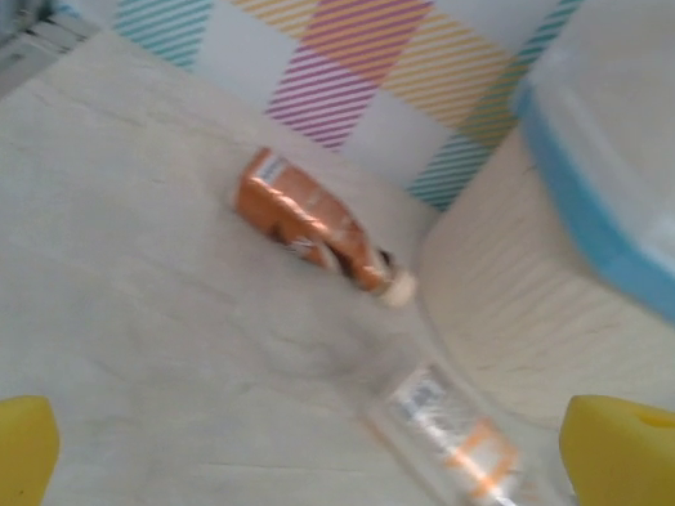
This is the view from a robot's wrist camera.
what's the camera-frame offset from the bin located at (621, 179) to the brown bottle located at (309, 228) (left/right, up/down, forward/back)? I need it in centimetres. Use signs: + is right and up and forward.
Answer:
[-17.5, -2.7, 8.5]
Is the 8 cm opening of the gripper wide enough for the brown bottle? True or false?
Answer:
True
